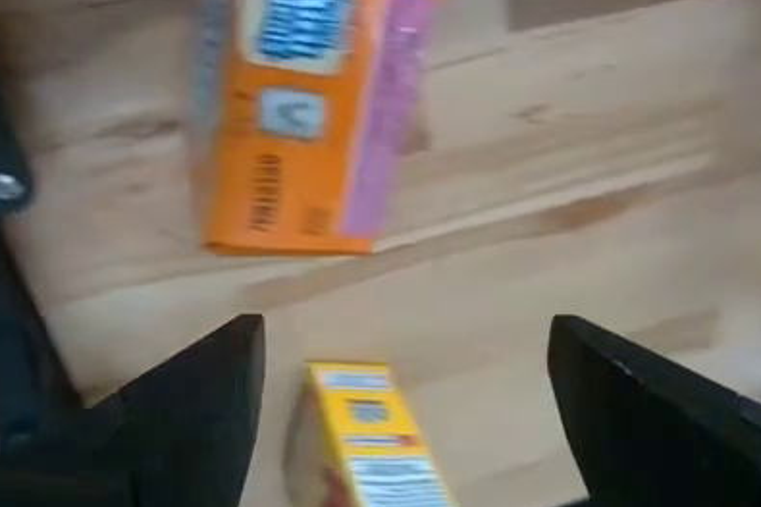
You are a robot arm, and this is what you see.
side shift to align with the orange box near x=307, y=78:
21 mm left
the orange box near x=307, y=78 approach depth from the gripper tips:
34 mm
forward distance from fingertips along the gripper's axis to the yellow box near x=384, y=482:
104 mm
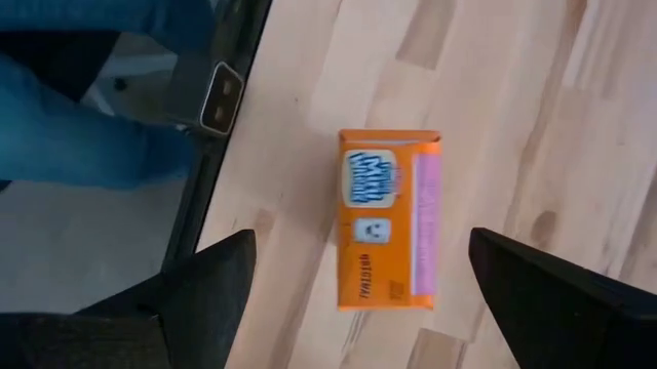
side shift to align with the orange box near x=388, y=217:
9 mm right
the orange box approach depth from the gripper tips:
18 mm
